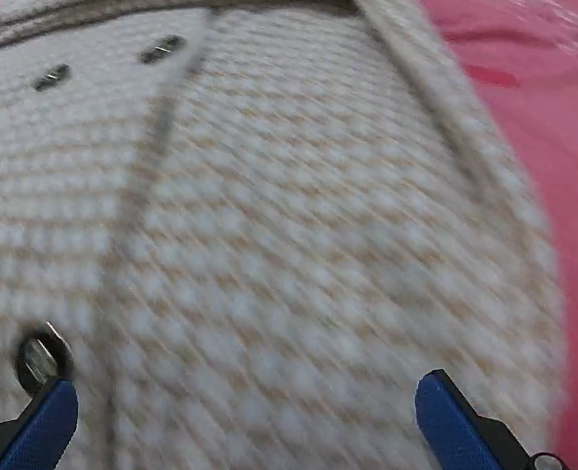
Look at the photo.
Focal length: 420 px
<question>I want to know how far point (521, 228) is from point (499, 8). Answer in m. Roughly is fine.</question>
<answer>About 0.31 metres apart.</answer>
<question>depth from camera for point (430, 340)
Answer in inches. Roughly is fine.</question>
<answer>Around 5 inches.</answer>
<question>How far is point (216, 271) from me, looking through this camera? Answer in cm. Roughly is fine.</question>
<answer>Close to 15 centimetres.</answer>
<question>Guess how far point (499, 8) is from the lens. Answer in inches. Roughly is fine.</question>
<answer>I'd say 13 inches.</answer>
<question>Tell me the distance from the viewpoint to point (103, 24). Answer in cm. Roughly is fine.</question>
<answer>It's roughly 28 centimetres from the lens.</answer>
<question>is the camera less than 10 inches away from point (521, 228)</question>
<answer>yes</answer>
